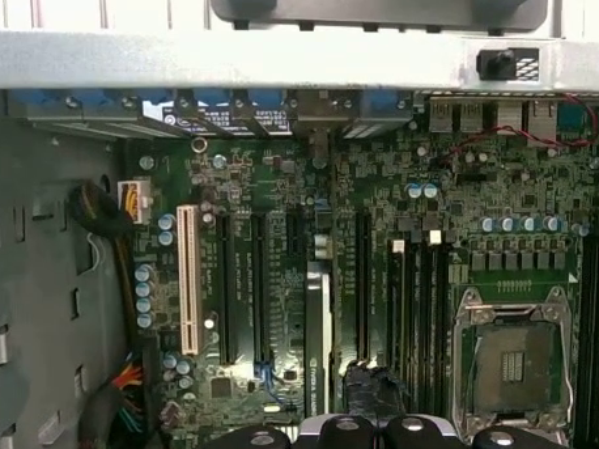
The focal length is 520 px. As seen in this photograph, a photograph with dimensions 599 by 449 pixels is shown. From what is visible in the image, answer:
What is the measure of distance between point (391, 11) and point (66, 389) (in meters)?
0.272

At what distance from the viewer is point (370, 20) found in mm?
313

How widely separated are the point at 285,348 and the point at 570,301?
0.597 ft

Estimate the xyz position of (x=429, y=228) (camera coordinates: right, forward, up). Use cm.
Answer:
(7.8, 30.4, -0.2)

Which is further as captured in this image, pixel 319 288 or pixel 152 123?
pixel 319 288

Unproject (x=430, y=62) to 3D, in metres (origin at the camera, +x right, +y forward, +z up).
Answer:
(0.040, 0.154, 0.049)

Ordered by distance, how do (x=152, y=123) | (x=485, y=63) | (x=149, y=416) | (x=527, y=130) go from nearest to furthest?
1. (x=485, y=63)
2. (x=152, y=123)
3. (x=527, y=130)
4. (x=149, y=416)

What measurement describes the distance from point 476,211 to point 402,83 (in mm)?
174

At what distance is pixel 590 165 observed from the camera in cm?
30.2

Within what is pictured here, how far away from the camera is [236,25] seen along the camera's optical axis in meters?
0.319

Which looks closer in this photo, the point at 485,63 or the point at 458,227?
the point at 485,63

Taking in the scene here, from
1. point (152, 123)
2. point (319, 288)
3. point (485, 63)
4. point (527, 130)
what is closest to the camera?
point (485, 63)

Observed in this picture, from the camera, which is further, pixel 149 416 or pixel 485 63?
pixel 149 416

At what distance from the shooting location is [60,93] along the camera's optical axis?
0.189 metres

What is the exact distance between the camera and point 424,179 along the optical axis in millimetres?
305

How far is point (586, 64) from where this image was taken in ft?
0.503

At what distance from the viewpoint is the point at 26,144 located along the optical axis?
212 millimetres

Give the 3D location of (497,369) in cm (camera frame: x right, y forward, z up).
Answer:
(12.5, 31.4, -9.2)

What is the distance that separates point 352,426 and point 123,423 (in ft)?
0.717

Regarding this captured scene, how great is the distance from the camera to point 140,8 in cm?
31.9

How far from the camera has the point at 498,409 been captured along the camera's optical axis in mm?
316

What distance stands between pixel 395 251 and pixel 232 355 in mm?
116
